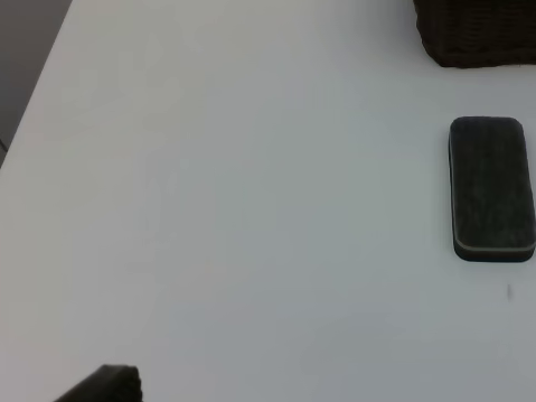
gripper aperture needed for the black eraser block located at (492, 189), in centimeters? 5.1 centimeters.
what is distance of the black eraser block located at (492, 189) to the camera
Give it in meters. 0.437 meters.
